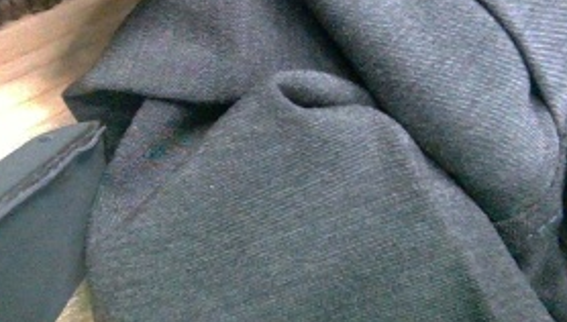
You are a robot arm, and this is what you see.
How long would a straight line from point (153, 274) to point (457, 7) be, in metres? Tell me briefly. Measured in 3D, the distance from point (153, 274) to point (457, 7) is 0.070 m.
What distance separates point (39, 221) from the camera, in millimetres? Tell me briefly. In this image, the depth of point (39, 221) is roughly 67 mm.
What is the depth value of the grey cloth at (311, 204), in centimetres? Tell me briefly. Relative to the camera, the grey cloth at (311, 204) sits at a depth of 6.7 cm.
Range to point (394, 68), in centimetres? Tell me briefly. Seen from the camera, point (394, 68) lies at a depth of 7.2 cm.
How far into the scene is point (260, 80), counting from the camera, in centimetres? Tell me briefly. Point (260, 80) appears at a camera distance of 7.3 cm.
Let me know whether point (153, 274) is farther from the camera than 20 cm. no
